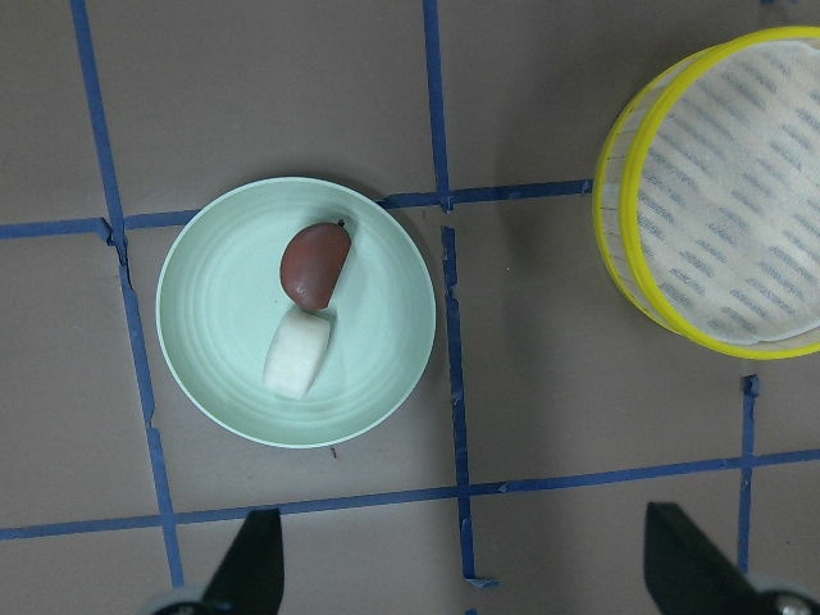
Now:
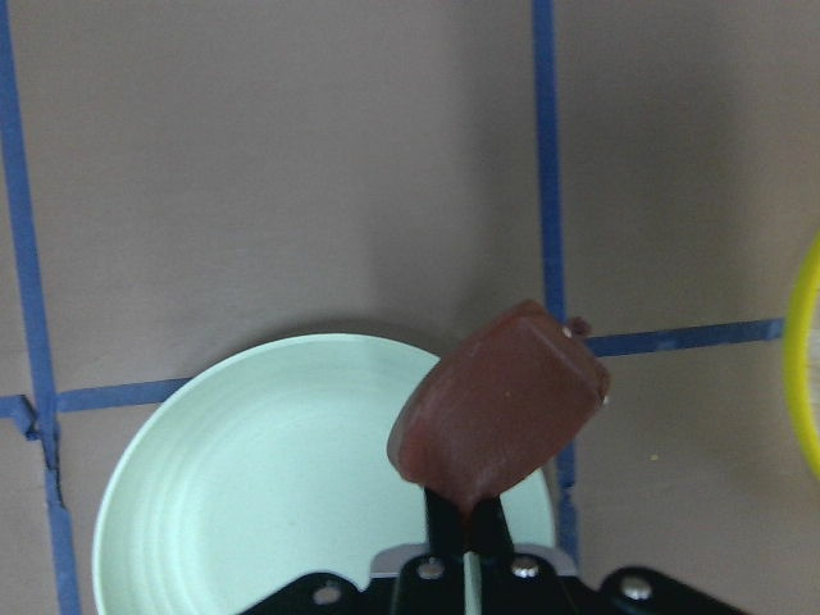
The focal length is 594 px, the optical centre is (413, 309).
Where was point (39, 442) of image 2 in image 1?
[114, 247]
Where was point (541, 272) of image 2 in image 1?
[433, 143]
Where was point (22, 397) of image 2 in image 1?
[102, 219]
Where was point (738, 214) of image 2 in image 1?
[565, 106]
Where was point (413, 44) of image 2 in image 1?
out of view
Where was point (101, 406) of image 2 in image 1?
[152, 226]
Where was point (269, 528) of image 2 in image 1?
[260, 305]
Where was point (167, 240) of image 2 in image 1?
[190, 118]
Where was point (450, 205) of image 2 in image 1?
[373, 97]
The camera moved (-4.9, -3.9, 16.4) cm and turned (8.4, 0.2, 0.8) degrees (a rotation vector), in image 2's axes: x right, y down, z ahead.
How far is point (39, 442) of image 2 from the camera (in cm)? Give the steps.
Same point in image 1: (114, 247)
Lens distortion: small
Without the rotation = (114, 247) rotated by (-8.4, -0.2, -0.8) degrees = (112, 338)
Shift in y = 338 - 442 = -104 px
Pixels from centre = 338 - 309 = 29 px
Depth = (focal length * move down - pixels from centre * move ahead) / shift = (594 * (-3.9) - 29 * 16.4) / (-104) = (-2316.6 - 475.6) / (-104) = -2792.2 / (-104) = 26.8 cm
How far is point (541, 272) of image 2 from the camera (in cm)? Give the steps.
Same point in image 1: (433, 143)
Lens distortion: small
Without the rotation = (433, 143) rotated by (-8.4, -0.2, -0.8) degrees = (429, 234)
Shift in x = 429 - 541 = -112 px
Pixels from centre = 429 - 413 = 16 px
Depth = (focal length * move right - pixels from centre * move ahead) / shift = (594 * (-4.9) - 16 * 16.4) / (-112) = (-2910.6 - 262.4) / (-112) = -3173 / (-112) = 28.3 cm
